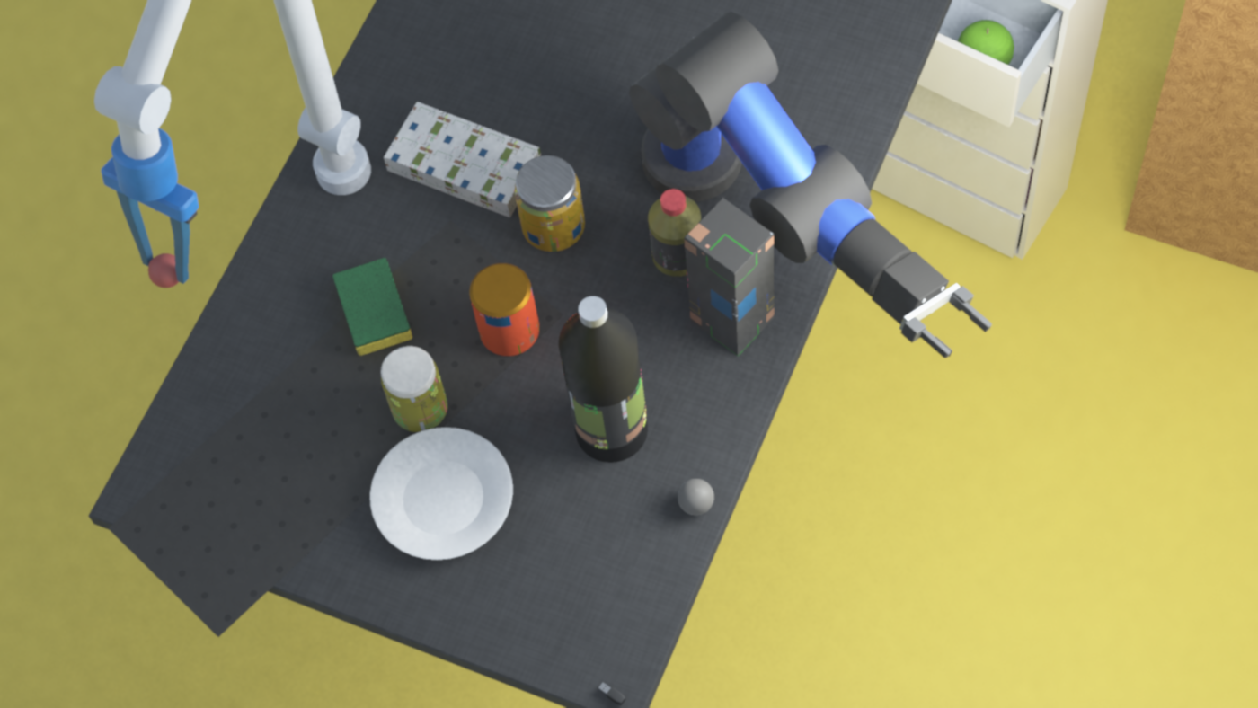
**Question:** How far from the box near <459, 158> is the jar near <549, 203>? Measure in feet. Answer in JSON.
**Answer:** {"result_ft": 0.6}

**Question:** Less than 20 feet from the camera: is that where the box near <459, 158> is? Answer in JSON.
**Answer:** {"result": true}

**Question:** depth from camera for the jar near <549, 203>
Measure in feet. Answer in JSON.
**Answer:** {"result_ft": 9.1}

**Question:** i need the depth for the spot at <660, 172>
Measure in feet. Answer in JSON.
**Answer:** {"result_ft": 9.4}

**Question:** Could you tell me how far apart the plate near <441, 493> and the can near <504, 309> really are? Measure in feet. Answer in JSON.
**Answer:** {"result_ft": 0.8}

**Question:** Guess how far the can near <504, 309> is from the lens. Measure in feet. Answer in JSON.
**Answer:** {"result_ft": 8.9}

